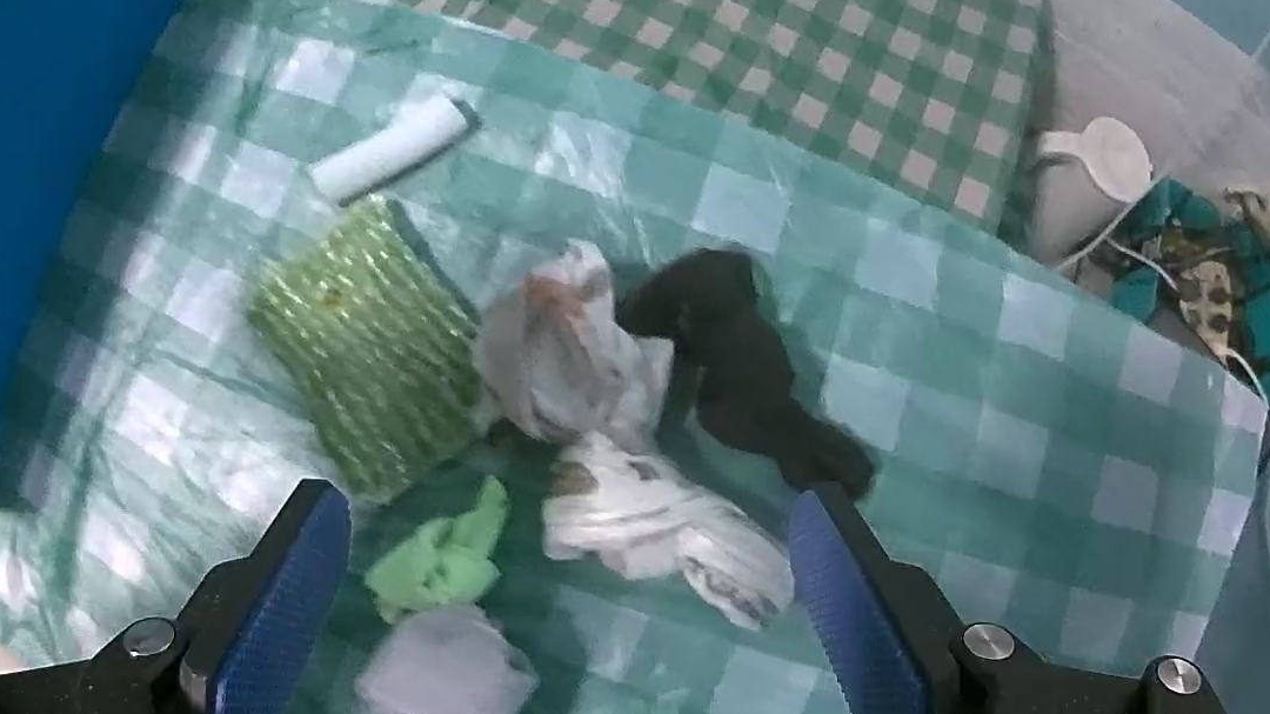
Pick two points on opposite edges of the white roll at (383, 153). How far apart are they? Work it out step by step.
Actual size ≈ 7.0 cm
Endpoints: (320, 192), (461, 108)
Apparent size = √((461 − 320)² + (192 − 108)²) = 164 px
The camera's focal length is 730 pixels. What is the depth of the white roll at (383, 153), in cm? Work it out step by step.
Depth = focal length × actual size / apparent size = 730 × 7.0 / 164 = 31.2 cm
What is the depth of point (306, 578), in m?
0.095
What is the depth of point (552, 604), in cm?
25.7
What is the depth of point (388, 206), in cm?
30.2
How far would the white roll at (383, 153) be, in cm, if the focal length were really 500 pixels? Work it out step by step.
Depth = focal length × actual size / apparent size = 500 × 7.0 / 164 = 21.3 cm
